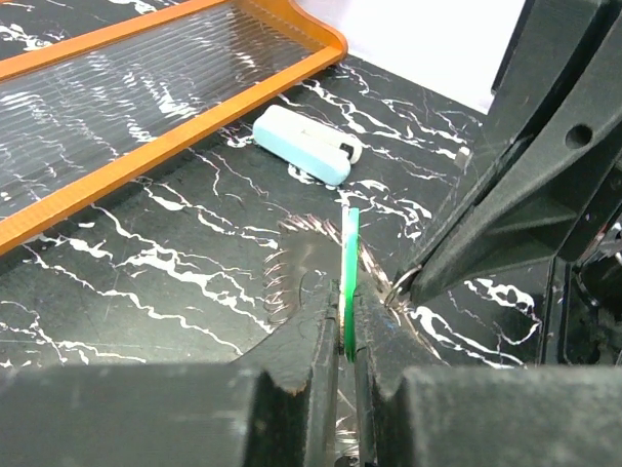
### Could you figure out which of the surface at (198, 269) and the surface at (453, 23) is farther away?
the surface at (453, 23)

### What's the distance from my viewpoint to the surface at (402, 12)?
~58.0 cm

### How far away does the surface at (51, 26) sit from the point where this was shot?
~52.4 cm

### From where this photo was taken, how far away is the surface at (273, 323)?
~34.0 cm

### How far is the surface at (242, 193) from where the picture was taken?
~41.5 cm

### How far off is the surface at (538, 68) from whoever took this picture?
~15.0 cm

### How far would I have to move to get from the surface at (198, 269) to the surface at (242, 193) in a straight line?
~8.9 cm

